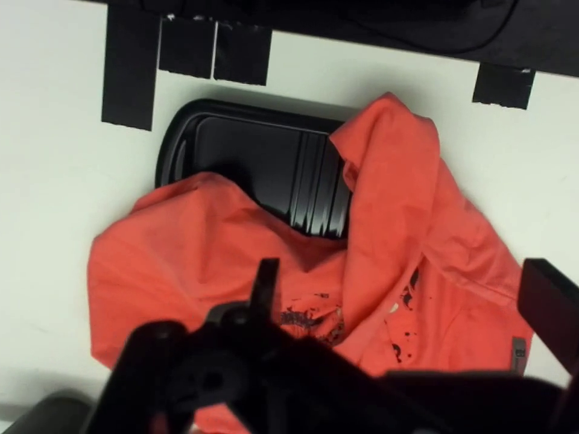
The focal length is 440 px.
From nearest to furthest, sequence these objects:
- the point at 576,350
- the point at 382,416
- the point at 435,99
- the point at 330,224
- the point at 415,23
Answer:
the point at 382,416
the point at 576,350
the point at 435,99
the point at 330,224
the point at 415,23

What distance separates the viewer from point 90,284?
45.8cm

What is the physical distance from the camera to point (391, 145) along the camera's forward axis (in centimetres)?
35.7

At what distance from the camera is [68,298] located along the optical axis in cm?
49.4

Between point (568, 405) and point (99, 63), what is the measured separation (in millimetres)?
454

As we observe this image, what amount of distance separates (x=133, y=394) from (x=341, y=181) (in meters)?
0.356

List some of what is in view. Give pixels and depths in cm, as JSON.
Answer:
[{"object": "black tray", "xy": [249, 153], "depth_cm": 43.2}]

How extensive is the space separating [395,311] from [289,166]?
176 millimetres

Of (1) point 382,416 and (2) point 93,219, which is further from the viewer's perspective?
(2) point 93,219

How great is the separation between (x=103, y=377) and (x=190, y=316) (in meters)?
0.143

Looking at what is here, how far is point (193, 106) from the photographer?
39.9 cm

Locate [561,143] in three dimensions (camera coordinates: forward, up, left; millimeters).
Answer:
(393, 68, -249)

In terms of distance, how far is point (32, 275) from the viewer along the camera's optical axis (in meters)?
0.490

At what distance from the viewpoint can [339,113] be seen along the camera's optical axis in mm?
410

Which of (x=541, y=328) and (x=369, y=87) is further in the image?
(x=369, y=87)

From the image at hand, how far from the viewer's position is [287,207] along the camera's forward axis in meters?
0.443

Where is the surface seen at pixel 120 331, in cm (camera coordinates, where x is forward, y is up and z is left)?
(45.8, -11.7, 17.1)

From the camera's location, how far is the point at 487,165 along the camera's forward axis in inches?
15.99
